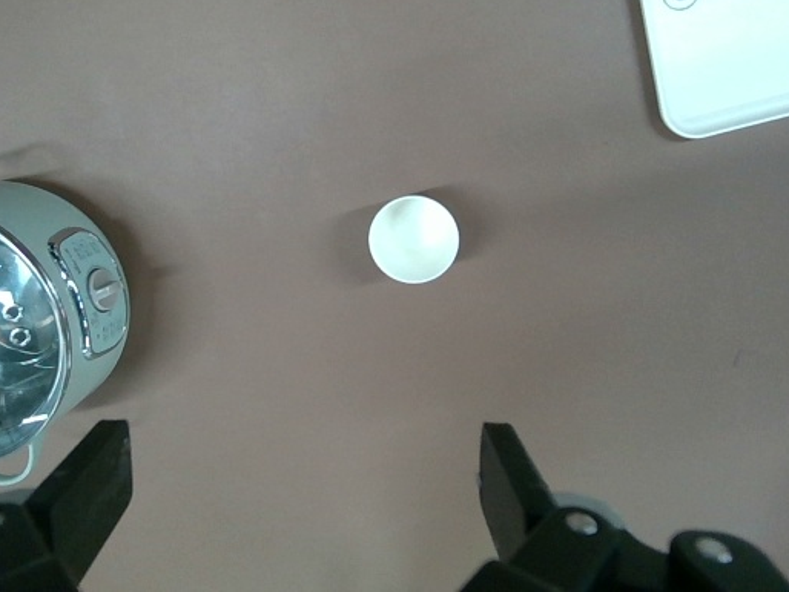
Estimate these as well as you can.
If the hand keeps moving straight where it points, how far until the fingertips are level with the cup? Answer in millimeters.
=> About 382 mm along the axis.
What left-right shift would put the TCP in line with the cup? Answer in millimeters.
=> Best guess: 76 mm to the right.
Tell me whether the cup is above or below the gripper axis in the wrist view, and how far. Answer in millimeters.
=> You need 22 mm up.
